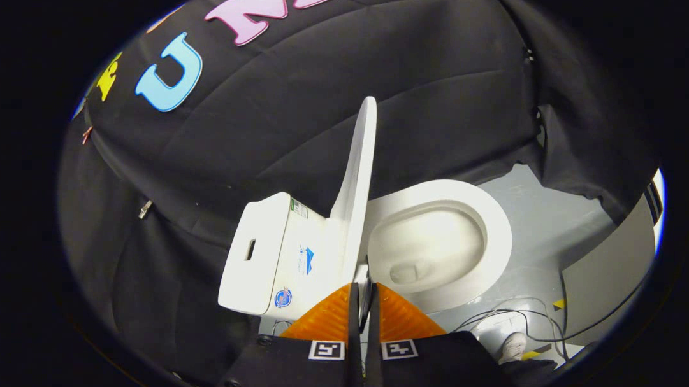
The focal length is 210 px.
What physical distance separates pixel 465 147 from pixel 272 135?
0.733m

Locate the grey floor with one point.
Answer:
(543, 227)

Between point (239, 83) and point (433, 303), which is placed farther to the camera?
point (239, 83)

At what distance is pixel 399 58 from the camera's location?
0.476m

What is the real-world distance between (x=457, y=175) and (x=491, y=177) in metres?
0.200

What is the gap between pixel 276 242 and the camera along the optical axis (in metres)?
0.447

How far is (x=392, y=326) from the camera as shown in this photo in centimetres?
7.9

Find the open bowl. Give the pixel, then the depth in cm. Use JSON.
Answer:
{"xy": [438, 243], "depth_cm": 54.6}

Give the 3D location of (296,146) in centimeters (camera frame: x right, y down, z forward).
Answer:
(-16.5, -18.4, 68.6)

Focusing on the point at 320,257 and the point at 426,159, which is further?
the point at 426,159

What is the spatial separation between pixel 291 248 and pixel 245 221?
0.684 feet

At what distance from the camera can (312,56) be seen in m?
0.463

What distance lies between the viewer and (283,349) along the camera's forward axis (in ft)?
0.188

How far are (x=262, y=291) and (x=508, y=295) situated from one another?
0.812m

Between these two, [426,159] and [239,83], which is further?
[426,159]

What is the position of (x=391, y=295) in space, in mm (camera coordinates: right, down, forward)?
(27, 71, 110)

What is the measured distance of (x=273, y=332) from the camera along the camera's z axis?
91.4 cm

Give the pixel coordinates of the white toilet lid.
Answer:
(358,189)

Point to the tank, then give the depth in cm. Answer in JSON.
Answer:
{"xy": [269, 253], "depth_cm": 43.3}

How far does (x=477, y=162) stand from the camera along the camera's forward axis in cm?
79.2

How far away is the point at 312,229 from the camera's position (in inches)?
22.23
